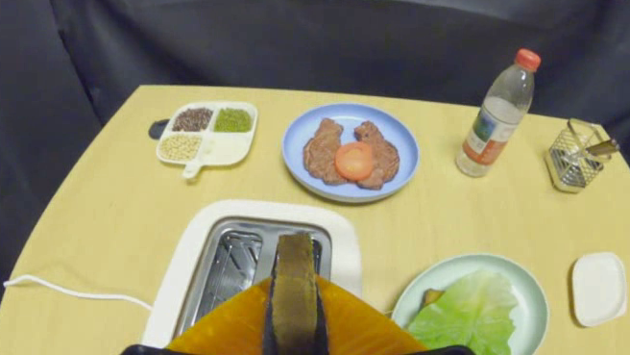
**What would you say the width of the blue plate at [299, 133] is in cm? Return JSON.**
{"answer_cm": 20.9}

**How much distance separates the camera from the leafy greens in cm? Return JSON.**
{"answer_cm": 23.6}

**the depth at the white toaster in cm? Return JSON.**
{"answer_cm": 16.9}

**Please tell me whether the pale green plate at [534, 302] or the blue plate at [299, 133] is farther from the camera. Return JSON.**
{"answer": "blue plate"}

